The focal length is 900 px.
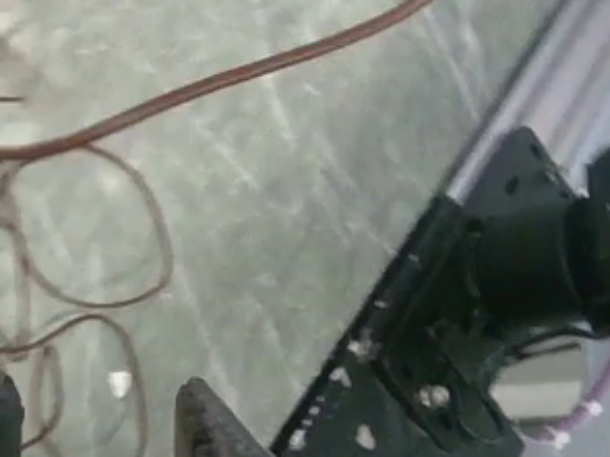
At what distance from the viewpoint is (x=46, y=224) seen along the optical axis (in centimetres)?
33.7

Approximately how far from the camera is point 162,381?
0.359m

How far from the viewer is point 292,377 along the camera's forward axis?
408 millimetres

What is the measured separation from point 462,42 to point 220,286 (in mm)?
243

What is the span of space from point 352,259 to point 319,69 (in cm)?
9.7

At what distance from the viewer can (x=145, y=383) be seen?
1.158 ft

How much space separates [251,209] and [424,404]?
0.132m

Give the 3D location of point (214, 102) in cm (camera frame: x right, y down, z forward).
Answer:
(-4.2, -5.7, 40.9)

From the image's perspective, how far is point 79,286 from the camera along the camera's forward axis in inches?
13.43

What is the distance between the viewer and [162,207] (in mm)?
377

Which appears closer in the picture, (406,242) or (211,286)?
(211,286)

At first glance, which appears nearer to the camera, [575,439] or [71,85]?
[71,85]

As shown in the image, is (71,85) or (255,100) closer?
(71,85)

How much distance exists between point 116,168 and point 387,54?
0.193m

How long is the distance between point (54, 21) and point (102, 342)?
0.435 ft

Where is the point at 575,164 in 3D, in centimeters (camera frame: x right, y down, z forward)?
(16.4, -3.9, 60.0)

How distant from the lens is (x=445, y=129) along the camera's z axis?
1.716 ft

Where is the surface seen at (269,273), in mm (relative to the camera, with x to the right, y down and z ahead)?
(-17, 21, 411)

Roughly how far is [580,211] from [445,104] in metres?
0.114

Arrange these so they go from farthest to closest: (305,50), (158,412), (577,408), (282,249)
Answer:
(577,408), (305,50), (282,249), (158,412)

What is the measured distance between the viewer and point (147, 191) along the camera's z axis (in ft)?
1.227

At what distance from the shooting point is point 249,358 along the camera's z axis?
39.2cm

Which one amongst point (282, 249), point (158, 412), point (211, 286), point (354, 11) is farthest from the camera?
point (354, 11)
